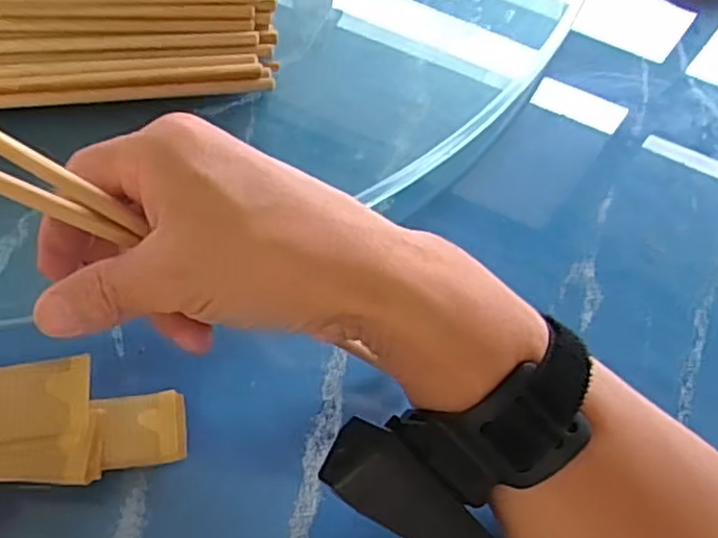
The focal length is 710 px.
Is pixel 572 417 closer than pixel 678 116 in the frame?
Yes

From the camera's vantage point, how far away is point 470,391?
9.61 inches

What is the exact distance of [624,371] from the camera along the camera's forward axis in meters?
0.380

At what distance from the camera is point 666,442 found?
0.845ft

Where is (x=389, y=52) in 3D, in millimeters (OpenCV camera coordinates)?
(18, -137, 458)

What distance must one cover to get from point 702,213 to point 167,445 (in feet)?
1.111

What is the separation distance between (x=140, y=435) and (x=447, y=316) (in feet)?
0.512

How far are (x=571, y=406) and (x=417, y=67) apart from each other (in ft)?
0.891

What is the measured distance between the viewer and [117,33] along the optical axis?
1.258ft

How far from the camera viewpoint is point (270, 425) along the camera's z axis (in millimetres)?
328

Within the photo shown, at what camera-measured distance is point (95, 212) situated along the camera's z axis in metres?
0.256

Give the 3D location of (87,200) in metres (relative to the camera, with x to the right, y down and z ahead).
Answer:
(-0.101, -0.025, 0.254)

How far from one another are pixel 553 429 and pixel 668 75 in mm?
348

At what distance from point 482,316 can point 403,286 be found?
1.15 inches

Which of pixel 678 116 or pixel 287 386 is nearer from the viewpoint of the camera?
pixel 287 386

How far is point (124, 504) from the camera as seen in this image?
0.298m

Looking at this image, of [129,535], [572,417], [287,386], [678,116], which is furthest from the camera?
[678,116]

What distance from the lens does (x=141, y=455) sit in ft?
0.987

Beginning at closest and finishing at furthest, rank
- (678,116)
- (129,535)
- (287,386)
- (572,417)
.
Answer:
1. (572,417)
2. (129,535)
3. (287,386)
4. (678,116)

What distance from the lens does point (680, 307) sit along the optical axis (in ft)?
1.326

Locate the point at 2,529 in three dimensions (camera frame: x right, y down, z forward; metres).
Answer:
(-0.151, 0.111, 0.284)

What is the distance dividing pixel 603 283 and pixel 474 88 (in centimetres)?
14.0
